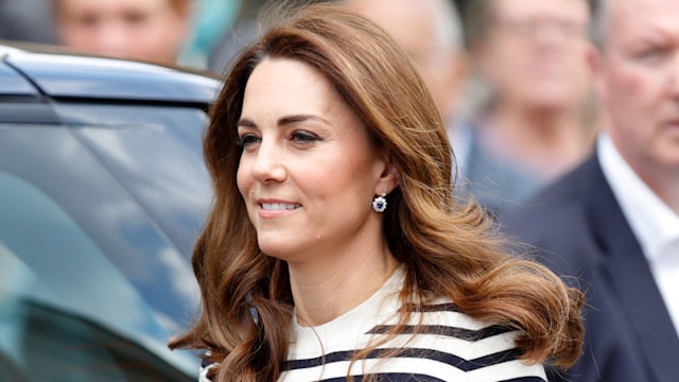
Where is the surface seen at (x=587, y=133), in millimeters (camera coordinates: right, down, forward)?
(1219, -285, 13852)

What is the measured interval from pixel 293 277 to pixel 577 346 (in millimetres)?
570

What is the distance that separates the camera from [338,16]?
17.6 feet

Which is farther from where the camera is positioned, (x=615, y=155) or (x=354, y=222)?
(x=615, y=155)

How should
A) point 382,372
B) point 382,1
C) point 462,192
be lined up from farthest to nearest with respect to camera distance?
1. point 382,1
2. point 462,192
3. point 382,372

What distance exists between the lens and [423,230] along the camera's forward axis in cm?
532

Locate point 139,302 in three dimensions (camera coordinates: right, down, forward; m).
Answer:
(-0.40, 0.22, 5.64)

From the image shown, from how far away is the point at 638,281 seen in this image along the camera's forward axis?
707 cm

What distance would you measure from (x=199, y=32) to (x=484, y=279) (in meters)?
7.62

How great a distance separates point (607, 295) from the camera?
6977 millimetres

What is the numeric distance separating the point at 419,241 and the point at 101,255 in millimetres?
723

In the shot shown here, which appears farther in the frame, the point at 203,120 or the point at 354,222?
the point at 203,120

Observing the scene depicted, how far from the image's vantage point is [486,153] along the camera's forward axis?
12.6 meters

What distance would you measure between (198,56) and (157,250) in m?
6.71

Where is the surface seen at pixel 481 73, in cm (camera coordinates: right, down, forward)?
(69, -57, 1379)

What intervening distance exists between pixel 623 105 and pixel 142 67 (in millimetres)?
1801

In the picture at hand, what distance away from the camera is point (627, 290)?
703 centimetres

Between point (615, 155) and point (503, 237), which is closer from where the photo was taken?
point (503, 237)

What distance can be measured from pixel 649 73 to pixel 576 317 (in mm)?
2321

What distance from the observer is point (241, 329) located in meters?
5.60

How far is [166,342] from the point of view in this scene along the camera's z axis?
5.63 metres

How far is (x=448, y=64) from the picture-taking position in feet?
40.3

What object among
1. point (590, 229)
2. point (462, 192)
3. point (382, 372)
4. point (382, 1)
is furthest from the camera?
point (382, 1)
